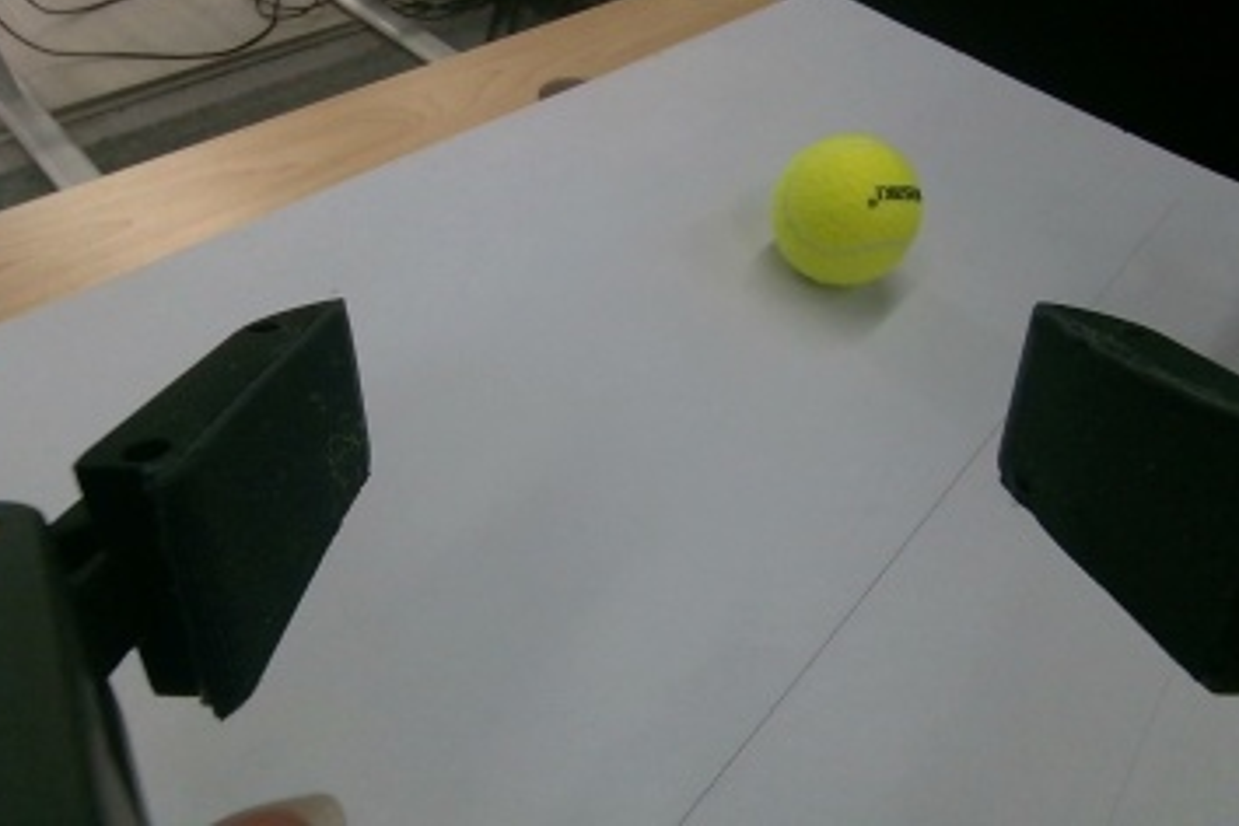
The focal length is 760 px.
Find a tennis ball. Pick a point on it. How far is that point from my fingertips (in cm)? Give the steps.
Where the fingertips would meet: pixel (669, 372), depth ≈ 10.8 cm
Tennis ball: pixel (845, 204), depth ≈ 31.6 cm
Ahead = object depth - fingertip depth = 31.6 - 10.8 = 20.8 cm
Right of the fingertips ≈ 8.2 cm
Down from the fingertips ≈ -7.9 cm
Distance = √(ahead² + right² + down²) = √(20.8² + 8.2² + (-7.9)²) = 23.7 cm
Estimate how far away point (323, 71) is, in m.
1.692
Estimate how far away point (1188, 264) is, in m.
0.415
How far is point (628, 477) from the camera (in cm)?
27.7
